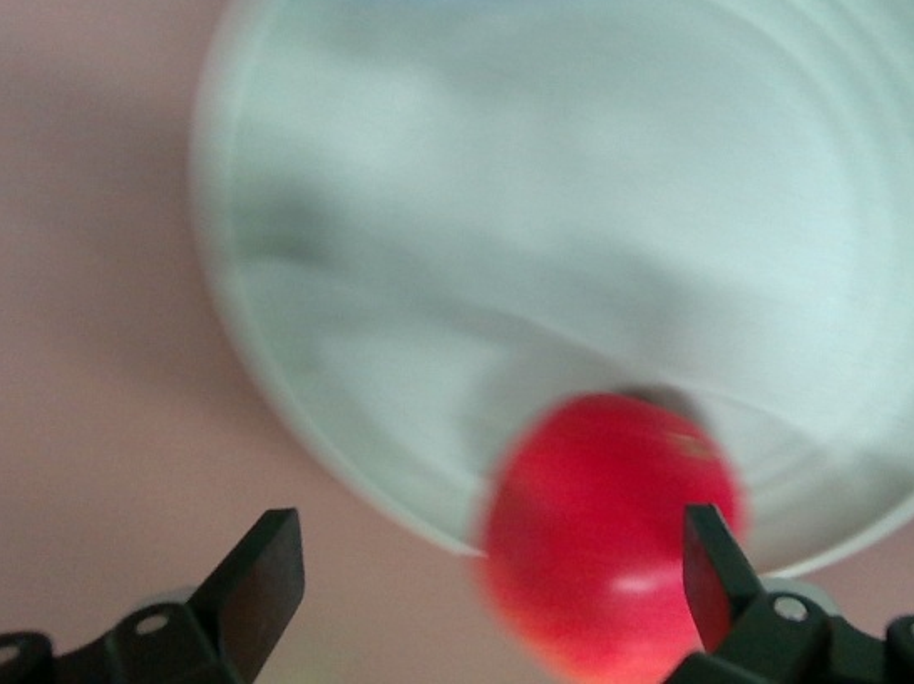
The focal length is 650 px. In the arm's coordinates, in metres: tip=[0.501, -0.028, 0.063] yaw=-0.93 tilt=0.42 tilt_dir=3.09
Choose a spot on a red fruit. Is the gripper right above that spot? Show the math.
Red fruit: at (610, 527)
Where the gripper would land: (504, 497)
Offset right in the image ≈ 0.029 m
Offset up in the image ≈ 0.005 m (measured in the arm's xy plane; from this camera angle, the point appears below the landing spot)
Image right, in the arm's axes = (cos(yaw), sin(yaw)) = (cos(-0.93), sin(-0.93)) = (0.598, -0.802)
Image up, in the arm's axes = (-sin(yaw), cos(yaw)) = (0.802, 0.598)
Move = offset right · image right + offset up · image up = 0.029 · (0.598, -0.802) + 0.005 · (0.802, 0.598) = (0.021, -0.020) m
New position = tip + move = (0.501, -0.028) + (0.021, -0.020) = (0.522, -0.048) m
Length of the move = √(0.021² + (-0.020)²) = 0.029 m
Lined up (within 0.02 m)? 0.029 ≥ 0.02, so no
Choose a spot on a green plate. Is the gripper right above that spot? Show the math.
Green plate: at (667, 132)
Where the gripper would land: (504, 497)
Offset right in the image ≈ 0.032 m
Offset up in the image ≈ 0.087 m
Image right, in the arm's axes = (cos(yaw), sin(yaw)) = (cos(-0.93), sin(-0.93)) = (0.598, -0.802)
Image up, in the arm's axes = (-sin(yaw), cos(yaw)) = (0.802, 0.598)
Move = offset right · image right + offset up · image up = 0.032 · (0.598, -0.802) + 0.087 · (0.802, 0.598) = (0.089, 0.026) m
New position = tip + move = (0.501, -0.028) + (0.089, 0.026) = (0.590, -0.002) m
Length of the move = √(0.089² + 0.026²) = 0.093 m
Lined up (within 0.02 m)? 0.093 ≥ 0.02, so no
